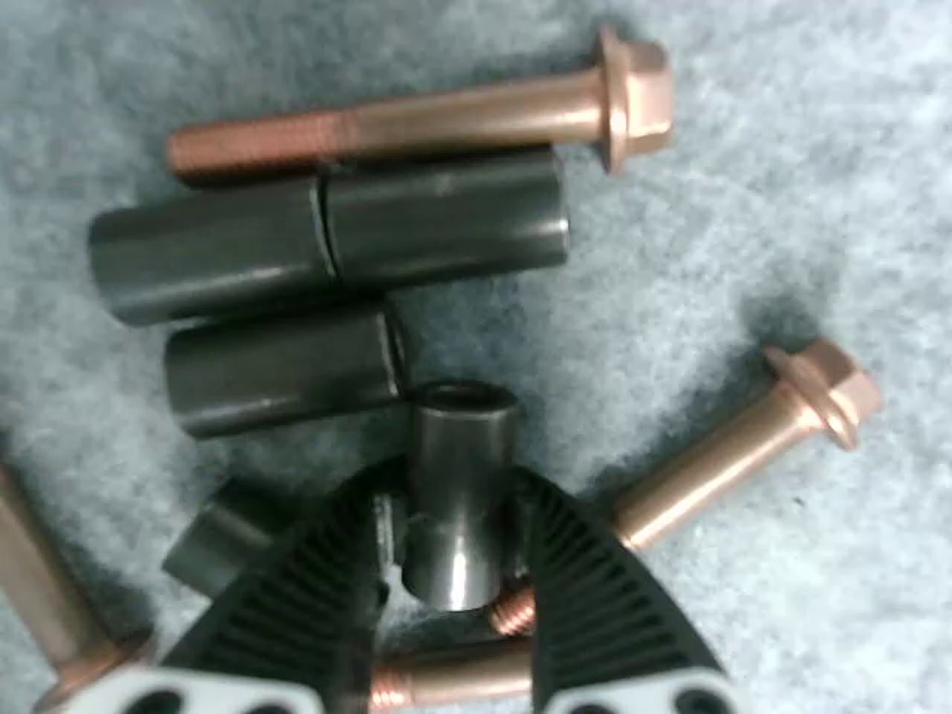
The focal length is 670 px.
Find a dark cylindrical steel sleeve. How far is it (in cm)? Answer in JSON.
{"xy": [275, 371], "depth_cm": 9.7}
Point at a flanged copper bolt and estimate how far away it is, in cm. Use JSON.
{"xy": [616, 103], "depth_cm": 8.9}
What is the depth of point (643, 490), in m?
0.11
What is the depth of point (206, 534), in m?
0.11
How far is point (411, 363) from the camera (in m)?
0.11
